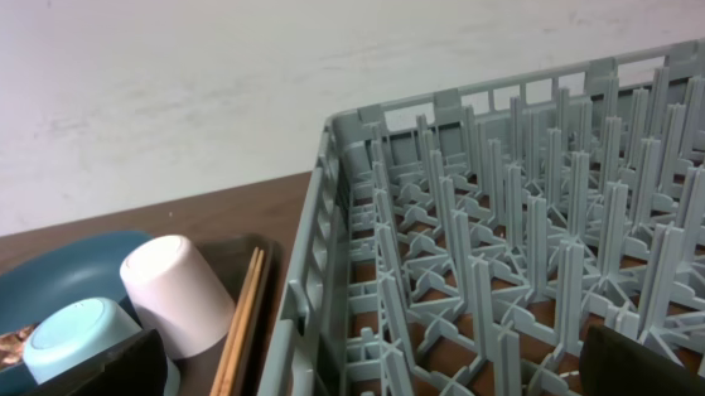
Operator: To bring the light blue cup located at (90, 324) to the brown tray located at (227, 252), should the robot move it toward the left or the right side of the image?
Robot: Right.
Operator: Does sliding the brown tray located at (227, 252) across to the light blue cup located at (90, 324) bring it closer to the camera or take it farther from the camera?
Robot: Closer.
Operator: For reaching the brown tray located at (227, 252), does the light blue cup located at (90, 324) go up or down in the picture?
Robot: Up.
